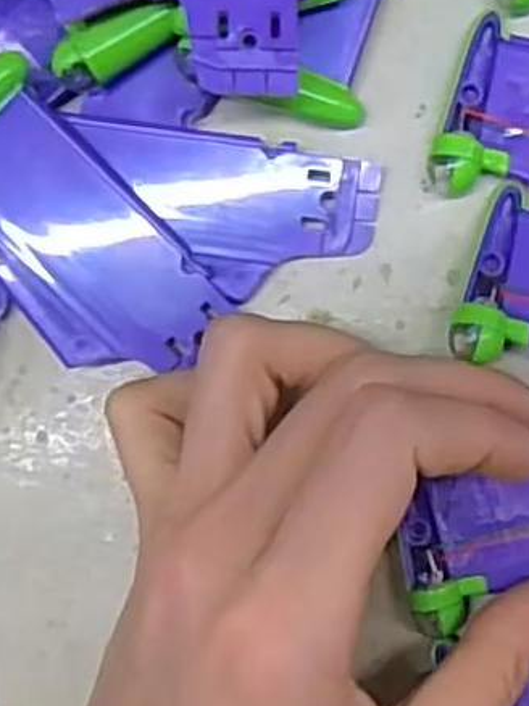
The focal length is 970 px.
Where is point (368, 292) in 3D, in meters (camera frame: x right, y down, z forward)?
(0.025, -0.015, 0.231)

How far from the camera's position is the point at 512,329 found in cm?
21.3

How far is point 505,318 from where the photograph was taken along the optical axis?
0.214 meters

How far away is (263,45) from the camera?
0.211m

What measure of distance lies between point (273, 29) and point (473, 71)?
0.049 meters

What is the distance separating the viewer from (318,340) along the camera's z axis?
0.679ft

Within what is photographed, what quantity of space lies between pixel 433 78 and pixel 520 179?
0.034 metres

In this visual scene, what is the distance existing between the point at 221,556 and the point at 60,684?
0.083m

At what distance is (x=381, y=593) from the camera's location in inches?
8.95

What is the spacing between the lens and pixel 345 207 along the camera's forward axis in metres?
0.229

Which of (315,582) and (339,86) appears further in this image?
(339,86)

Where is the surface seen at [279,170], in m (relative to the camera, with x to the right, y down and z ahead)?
(0.004, -0.043, 0.228)

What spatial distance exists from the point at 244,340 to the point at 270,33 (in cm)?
6.9

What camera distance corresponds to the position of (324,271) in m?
0.232

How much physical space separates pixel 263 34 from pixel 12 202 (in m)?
0.070

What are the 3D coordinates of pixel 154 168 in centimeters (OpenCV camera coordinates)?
(-2.6, -4.4, 23.1)

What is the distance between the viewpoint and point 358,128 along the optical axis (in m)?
0.232

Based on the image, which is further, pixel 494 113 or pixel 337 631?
pixel 494 113

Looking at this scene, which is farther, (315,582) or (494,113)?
(494,113)

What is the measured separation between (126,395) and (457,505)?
78mm

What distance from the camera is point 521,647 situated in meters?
0.199
